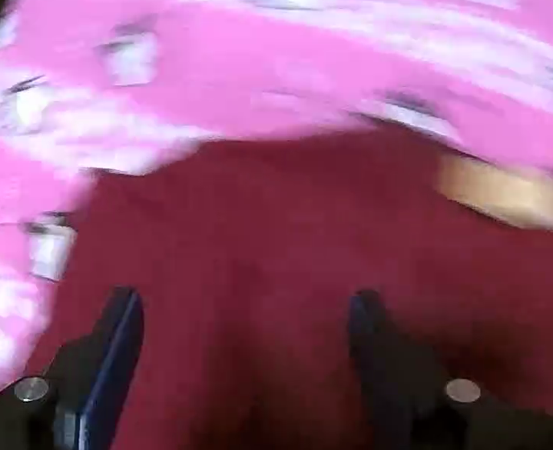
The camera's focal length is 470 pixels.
- Which of the point at 27,169 and the point at 263,374 is the camera farther from?
- The point at 27,169 is further away.
- The point at 17,392 is how far from the camera? [centimeters]
- The depth is 7.4 cm.
- Find the depth of the point at 2,139. [centimeters]
- Roughly 32.2 cm from the viewpoint.
